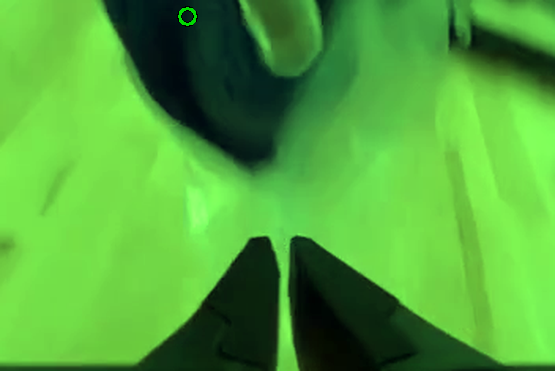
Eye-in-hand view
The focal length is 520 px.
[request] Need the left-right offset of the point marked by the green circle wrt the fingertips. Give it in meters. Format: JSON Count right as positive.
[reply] {"right_m": -0.019}
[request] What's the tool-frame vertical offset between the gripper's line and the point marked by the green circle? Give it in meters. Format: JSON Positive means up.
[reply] {"up_m": 0.051}
